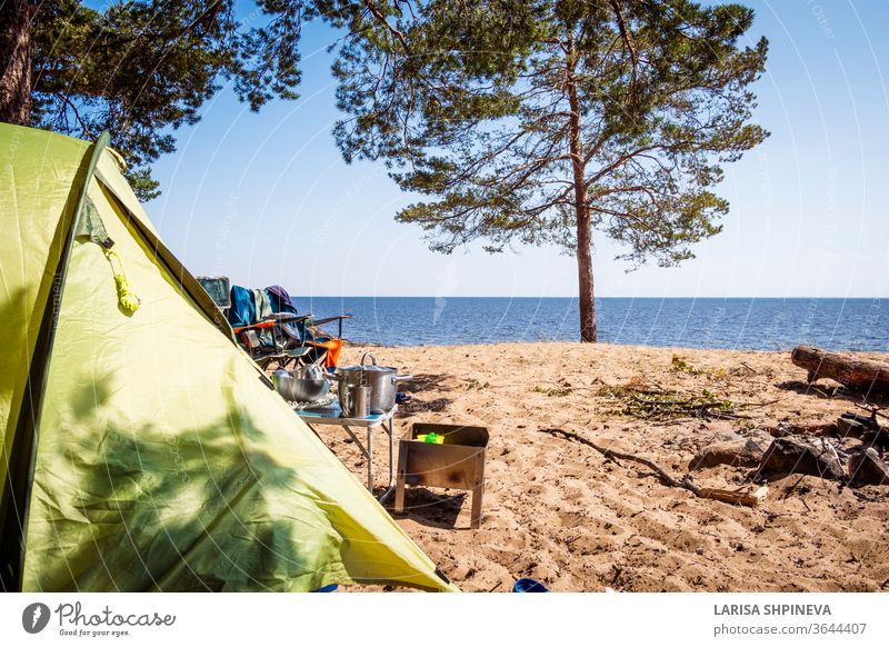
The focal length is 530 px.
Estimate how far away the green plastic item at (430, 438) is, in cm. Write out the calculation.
Opposite edges: (416, 436), (444, 438)
Actual size: about 17.2 cm
Apparent size = sqrt((444 - 416)^2 + (438 - 436)^2) = 28 px
Depth = focal length * actual size / apparent size = 530 * 17.2 / 28 = 325.6 cm
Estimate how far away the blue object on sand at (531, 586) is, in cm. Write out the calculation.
Opposite edges: (512, 590), (550, 590)
Actual size: about 14.7 cm
Apparent size = 550 - 512 = 38 px
Depth = focal length * actual size / apparent size = 530 * 14.7 / 38 = 205.0 cm
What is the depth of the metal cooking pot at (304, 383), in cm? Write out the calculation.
Opposite edges: (275, 389), (329, 380)
Actual size: about 32.9 cm
Apparent size = sqrt((329 - 275)^2 + (389 - 380)^2) = 55 px
Depth = focal length * actual size / apparent size = 530 * 32.9 / 55 = 317.0 cm
